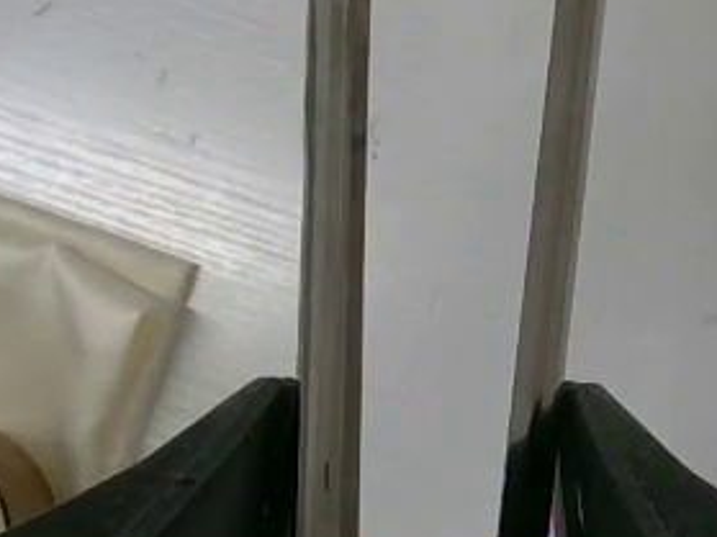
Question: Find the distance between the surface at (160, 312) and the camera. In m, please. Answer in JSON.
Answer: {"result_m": 0.310}

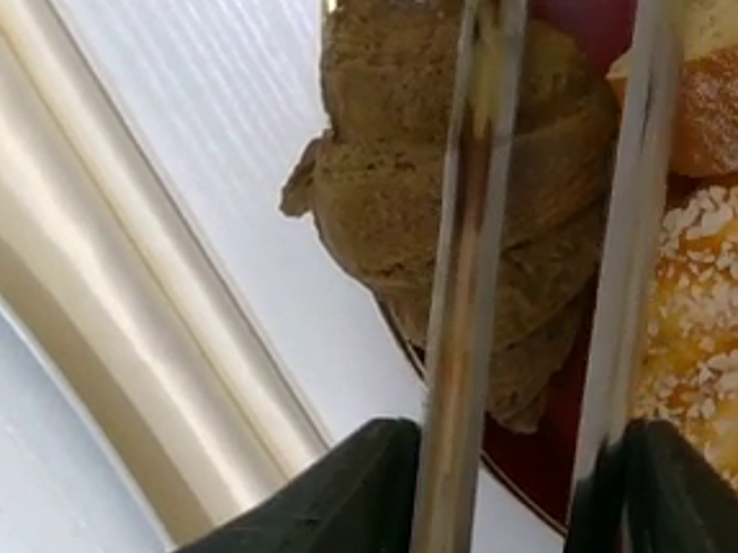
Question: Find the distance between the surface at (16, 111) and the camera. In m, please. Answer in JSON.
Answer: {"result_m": 0.257}

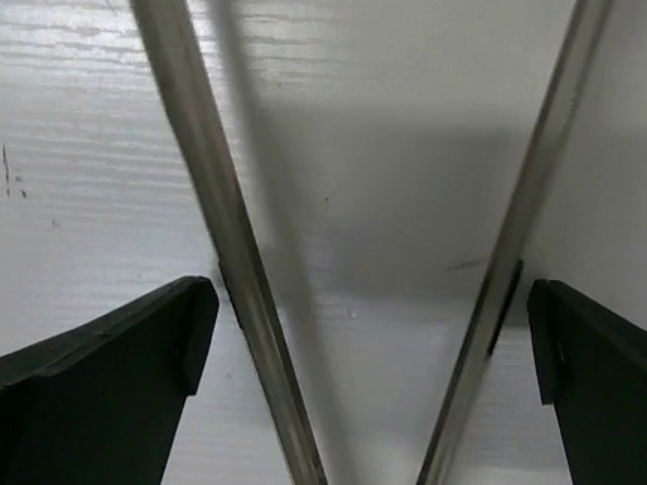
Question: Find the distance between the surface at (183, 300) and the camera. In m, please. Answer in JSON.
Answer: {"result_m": 0.143}

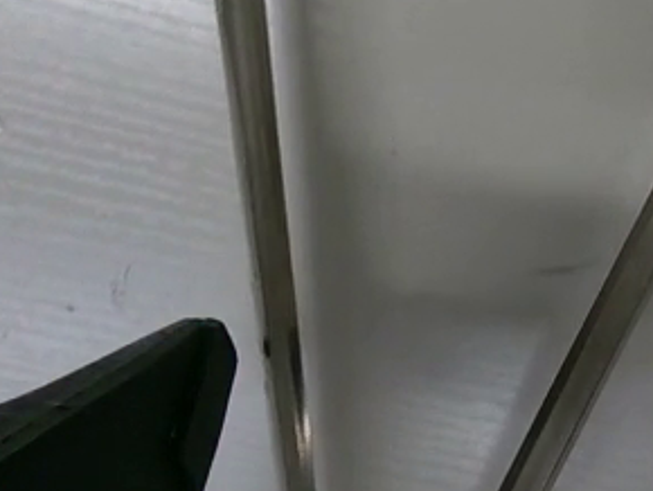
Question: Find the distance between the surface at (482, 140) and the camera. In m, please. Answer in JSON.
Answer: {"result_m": 0.163}

